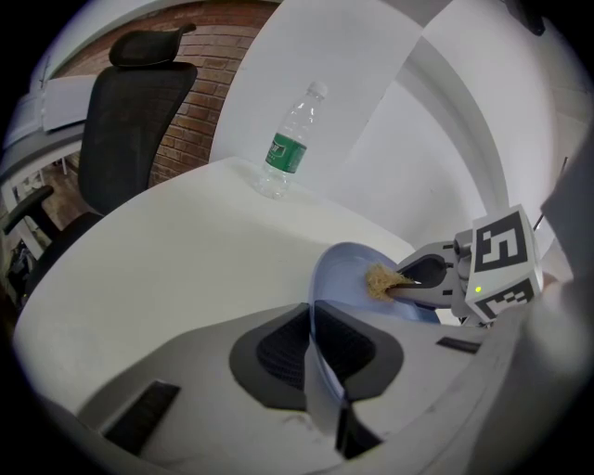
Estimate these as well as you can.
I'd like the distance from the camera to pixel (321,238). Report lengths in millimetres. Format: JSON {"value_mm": 251}
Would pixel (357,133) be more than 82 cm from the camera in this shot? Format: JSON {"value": false}
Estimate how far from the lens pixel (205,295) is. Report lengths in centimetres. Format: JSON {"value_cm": 10.0}
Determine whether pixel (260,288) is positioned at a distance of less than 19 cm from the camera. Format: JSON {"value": true}
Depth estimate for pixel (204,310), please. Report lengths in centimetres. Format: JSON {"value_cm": 9.1}
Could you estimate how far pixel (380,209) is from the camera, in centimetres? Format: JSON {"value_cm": 57.1}
